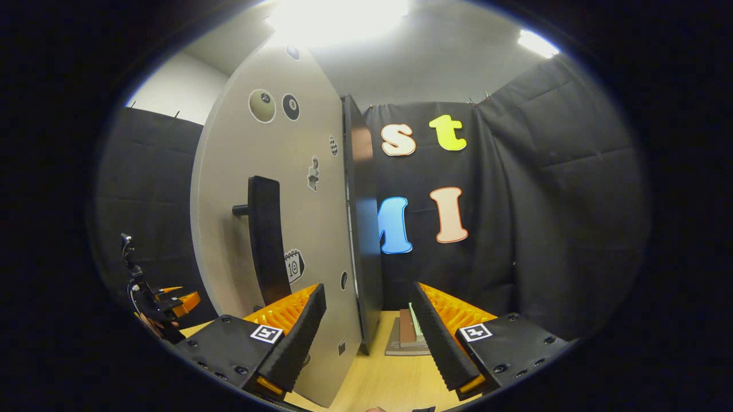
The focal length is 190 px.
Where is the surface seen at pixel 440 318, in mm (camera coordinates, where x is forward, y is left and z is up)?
(83, -43, -72)

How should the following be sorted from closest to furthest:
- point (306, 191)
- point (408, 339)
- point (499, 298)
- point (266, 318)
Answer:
1. point (266, 318)
2. point (306, 191)
3. point (408, 339)
4. point (499, 298)

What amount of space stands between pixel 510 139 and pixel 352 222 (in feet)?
3.065

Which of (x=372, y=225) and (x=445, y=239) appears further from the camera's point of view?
(x=445, y=239)

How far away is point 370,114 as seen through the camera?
3.394 ft

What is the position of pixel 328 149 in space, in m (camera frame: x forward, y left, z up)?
(0.319, 0.073, 0.130)

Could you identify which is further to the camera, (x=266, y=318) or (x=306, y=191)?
(x=306, y=191)

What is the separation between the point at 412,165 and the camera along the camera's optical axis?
909 mm

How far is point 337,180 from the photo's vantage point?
13.88 inches

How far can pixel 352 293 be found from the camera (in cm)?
36.4

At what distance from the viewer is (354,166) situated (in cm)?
40.8

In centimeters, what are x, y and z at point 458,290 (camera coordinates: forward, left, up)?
(80.4, -48.6, -48.4)

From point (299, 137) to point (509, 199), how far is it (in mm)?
944

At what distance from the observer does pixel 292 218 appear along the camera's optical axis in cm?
20.1

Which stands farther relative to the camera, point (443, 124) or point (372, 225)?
point (443, 124)

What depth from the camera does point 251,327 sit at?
0.204 ft

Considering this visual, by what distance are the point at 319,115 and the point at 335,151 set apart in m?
0.093

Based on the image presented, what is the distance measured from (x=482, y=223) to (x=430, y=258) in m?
0.338

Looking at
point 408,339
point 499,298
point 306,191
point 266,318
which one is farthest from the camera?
point 499,298

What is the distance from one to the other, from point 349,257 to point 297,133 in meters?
0.286

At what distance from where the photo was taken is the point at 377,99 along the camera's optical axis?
3.593ft

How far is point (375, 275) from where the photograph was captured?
0.563 meters

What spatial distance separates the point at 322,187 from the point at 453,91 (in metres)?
1.393
